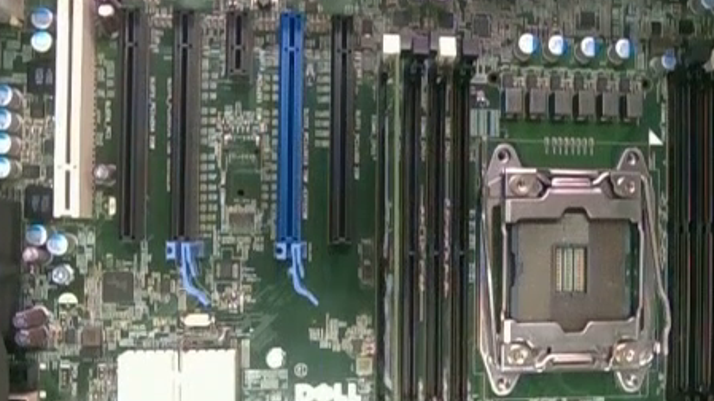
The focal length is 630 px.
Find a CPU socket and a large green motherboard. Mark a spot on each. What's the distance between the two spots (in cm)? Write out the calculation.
CPU socket: at (571, 293), depth ≈ 26.1 cm
Large green motherboard: at (299, 389), depth ≈ 25.3 cm
Difference across the image ≈ 11.8 cm
Depth difference = 26.1 − 25.3 = 0.8 cm
Distance = √(difference across the image² + depth difference²) = √(11.8² + 0.8²) = 11.8 cm
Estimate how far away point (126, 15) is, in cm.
23.9
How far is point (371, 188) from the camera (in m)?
0.256
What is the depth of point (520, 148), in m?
0.263
